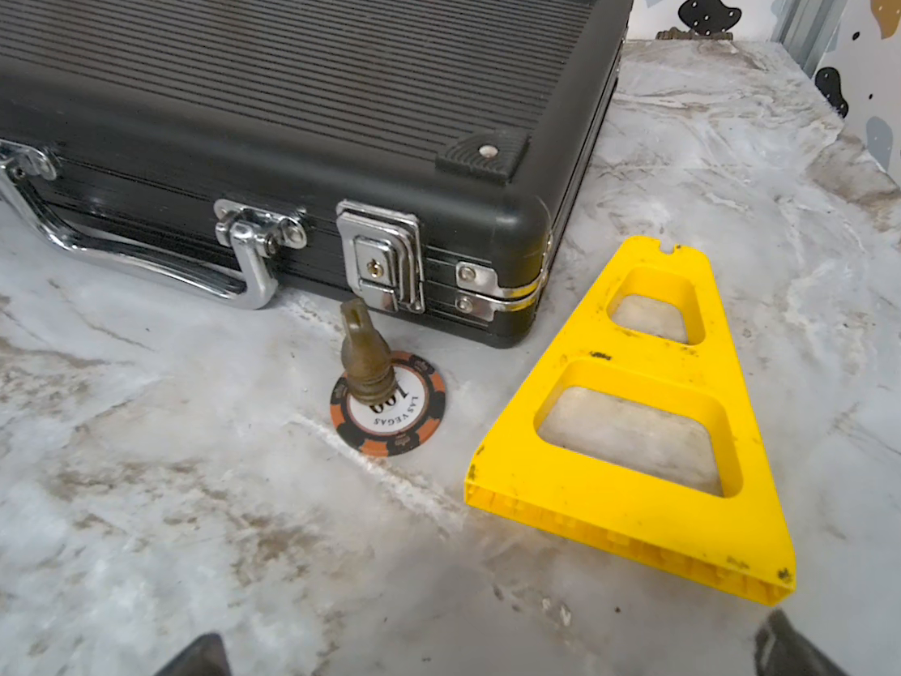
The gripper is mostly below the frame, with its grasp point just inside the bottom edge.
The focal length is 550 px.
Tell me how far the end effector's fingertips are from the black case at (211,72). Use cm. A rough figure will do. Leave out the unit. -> 21
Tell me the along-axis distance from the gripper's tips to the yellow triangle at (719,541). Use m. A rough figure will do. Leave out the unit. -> 0.05
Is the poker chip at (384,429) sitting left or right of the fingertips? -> left
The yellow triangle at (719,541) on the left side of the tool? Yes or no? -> No
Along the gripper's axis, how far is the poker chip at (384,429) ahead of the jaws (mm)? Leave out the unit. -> 91
